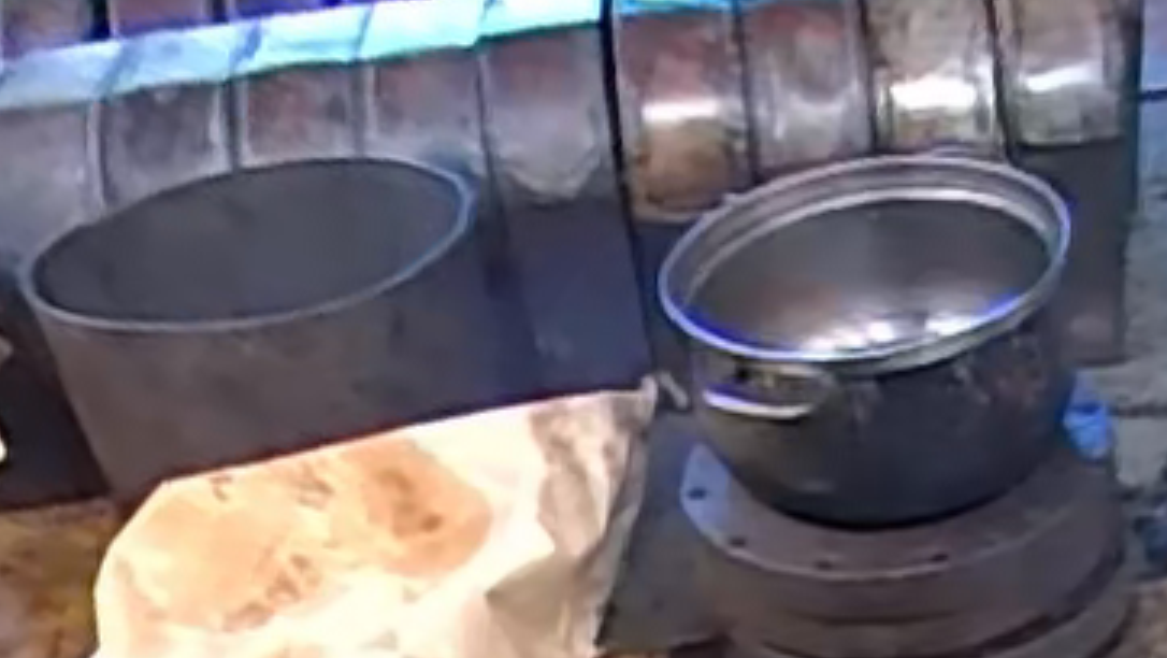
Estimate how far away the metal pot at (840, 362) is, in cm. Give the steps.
Edges: (659, 313), (1068, 313)
True span ≈ 22.0 cm
Span in pixels = 1068 - 659 = 409 px
Focal length ≈ 1960 px
Depth = focal length · true span / span in pixels = 1960 · 22.0 / 409 = 105.4 cm
